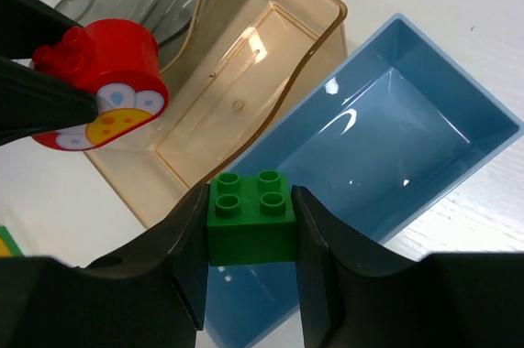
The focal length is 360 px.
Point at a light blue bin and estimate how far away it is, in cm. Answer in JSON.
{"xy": [390, 138], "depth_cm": 22.4}
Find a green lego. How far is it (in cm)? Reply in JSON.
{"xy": [250, 224], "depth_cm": 12.4}
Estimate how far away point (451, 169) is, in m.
0.194
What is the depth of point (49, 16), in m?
0.145
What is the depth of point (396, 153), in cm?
22.2
